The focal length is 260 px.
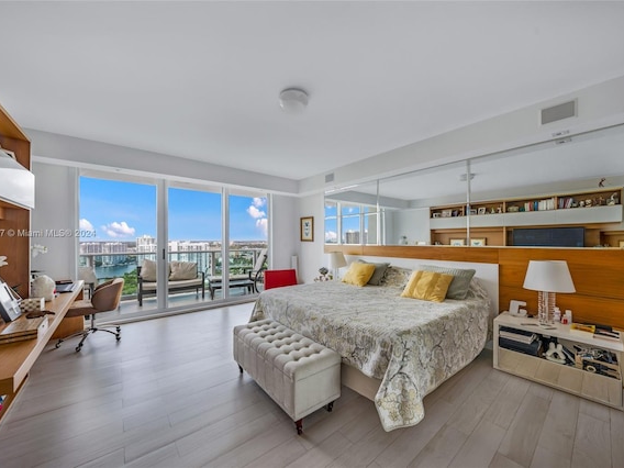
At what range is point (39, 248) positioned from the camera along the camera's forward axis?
3.13 meters

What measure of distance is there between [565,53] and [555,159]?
1.17m

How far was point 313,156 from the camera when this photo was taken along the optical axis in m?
4.22

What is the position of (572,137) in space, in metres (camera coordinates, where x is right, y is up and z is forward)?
(2.57, 0.95, 2.60)

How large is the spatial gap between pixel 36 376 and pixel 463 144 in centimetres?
515

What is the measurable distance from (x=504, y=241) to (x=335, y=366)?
2.49m

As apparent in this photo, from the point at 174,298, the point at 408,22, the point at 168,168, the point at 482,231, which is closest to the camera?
the point at 408,22

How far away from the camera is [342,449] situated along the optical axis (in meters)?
1.67

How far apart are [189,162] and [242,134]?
1522 millimetres

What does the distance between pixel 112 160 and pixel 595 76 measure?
539cm

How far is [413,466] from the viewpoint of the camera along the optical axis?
155cm

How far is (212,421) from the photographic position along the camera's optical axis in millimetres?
1897

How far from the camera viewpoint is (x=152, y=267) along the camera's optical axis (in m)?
4.49

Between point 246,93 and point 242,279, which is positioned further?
point 242,279

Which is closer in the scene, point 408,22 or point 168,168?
point 408,22

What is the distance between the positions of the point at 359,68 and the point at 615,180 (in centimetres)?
255

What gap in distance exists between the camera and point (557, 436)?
1.80m

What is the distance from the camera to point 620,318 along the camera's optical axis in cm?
237

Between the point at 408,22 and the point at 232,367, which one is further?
the point at 232,367

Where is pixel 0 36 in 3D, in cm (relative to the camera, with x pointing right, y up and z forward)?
(-209, 132, 167)

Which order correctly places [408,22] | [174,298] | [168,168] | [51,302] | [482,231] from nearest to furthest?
[408,22] → [51,302] → [482,231] → [168,168] → [174,298]

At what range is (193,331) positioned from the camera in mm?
3711

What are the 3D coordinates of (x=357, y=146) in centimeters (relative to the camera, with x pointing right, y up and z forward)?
(66, 129, 380)
